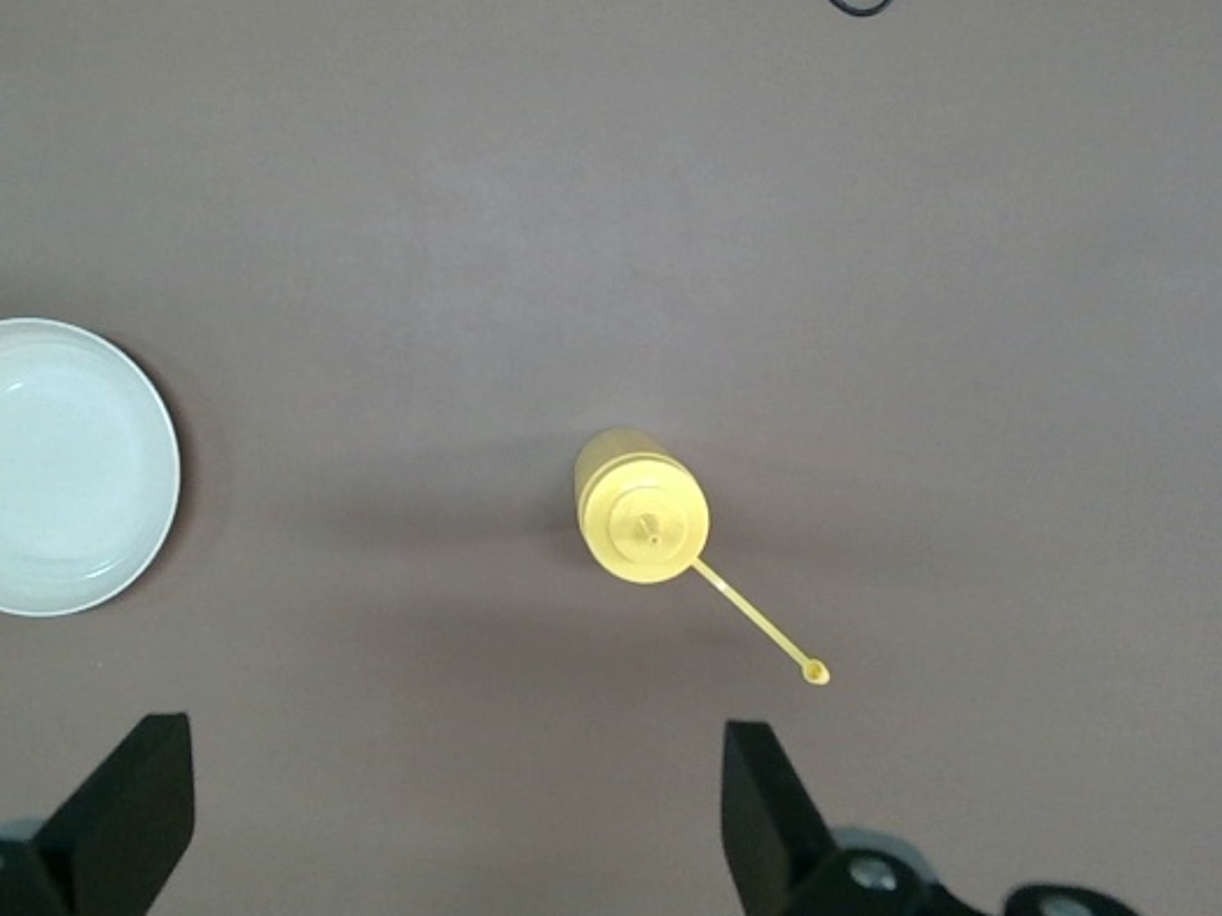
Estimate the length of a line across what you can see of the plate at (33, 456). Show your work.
Actual size ~ 19.9 cm
Edge pixels: (33, 318), (33, 615)
Size in pixels = 615 - 318 = 297 px
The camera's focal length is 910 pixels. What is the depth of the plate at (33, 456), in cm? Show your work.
Distance = focal length * actual size / size in pixels = 910 * 19.9 / 297 = 61.0 cm
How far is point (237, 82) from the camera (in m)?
0.597
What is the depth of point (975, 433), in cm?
59.5
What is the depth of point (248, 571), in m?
0.617
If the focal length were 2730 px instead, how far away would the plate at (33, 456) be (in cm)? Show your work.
Distance = focal length * actual size / size in pixels = 2730 * 19.9 / 297 = 182.9 cm
